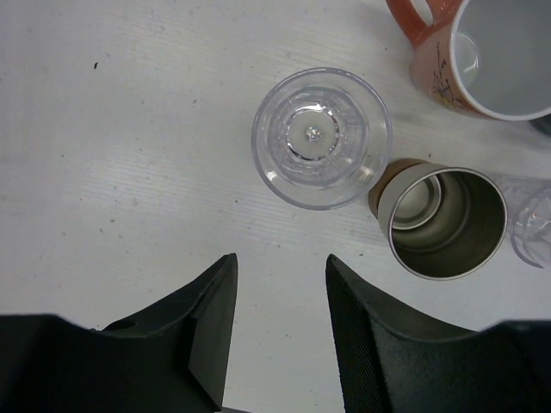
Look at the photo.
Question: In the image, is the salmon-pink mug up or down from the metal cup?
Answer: up

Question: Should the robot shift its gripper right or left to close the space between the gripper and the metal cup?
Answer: right

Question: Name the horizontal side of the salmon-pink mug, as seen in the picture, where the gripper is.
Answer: left

